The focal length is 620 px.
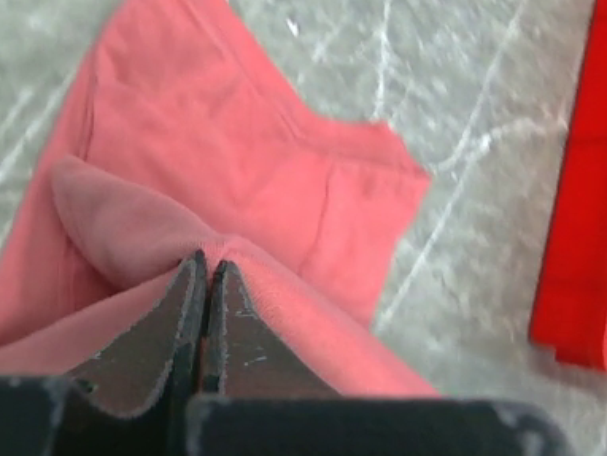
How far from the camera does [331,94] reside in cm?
44.0

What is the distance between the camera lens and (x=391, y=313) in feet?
1.611

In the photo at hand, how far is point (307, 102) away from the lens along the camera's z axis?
0.426 meters

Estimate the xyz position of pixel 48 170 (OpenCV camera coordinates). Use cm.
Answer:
(-13.1, -2.9, 30.6)

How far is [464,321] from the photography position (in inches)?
21.82

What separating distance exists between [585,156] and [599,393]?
0.273 meters

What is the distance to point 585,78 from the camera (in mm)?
670

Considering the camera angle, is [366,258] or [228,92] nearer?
[228,92]

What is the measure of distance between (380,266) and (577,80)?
360 mm

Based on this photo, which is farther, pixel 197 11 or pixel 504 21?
pixel 504 21

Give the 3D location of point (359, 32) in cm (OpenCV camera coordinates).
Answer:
(4.1, -14.4, 45.7)

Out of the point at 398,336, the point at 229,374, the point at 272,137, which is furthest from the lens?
the point at 398,336

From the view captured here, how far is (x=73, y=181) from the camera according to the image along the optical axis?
29.1 cm

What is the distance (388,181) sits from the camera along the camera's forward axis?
468 mm

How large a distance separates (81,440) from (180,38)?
33.9 centimetres

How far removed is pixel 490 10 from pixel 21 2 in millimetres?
417

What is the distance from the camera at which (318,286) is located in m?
0.424

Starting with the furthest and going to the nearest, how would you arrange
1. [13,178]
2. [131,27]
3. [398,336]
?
[398,336] → [131,27] → [13,178]

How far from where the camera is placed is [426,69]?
1.670 feet

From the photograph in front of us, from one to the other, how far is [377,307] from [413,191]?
93 millimetres

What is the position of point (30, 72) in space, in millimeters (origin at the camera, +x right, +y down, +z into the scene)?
(-139, -79, 301)

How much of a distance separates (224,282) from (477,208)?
1.533 feet
